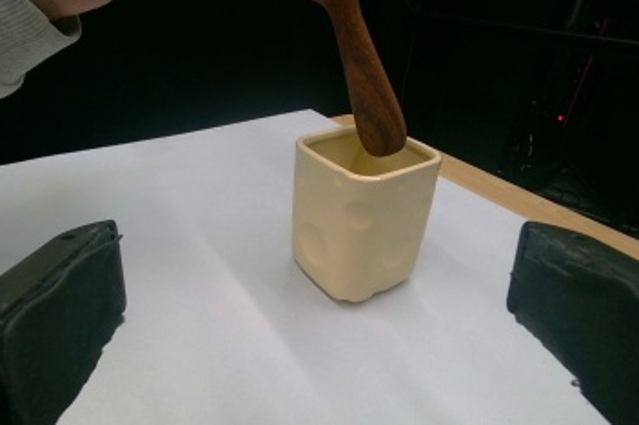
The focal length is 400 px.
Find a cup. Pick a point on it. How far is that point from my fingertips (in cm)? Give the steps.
Where the fingertips would meet: at (311, 229), depth ≈ 11.2 cm
Cup: at (362, 197), depth ≈ 24.2 cm
Ahead = object depth − fingertip depth = 24.2 − 11.2 = 13.0 cm
Right of the fingertips ≈ 4.1 cm
Down from the fingertips ≈ -1.2 cm
Distance = √(ahead² + right² + down²) = √(13.0² + 4.1² + (-1.2)²) = 13.7 cm
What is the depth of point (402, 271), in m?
0.300
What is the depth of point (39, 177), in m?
0.454
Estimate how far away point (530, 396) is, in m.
0.237
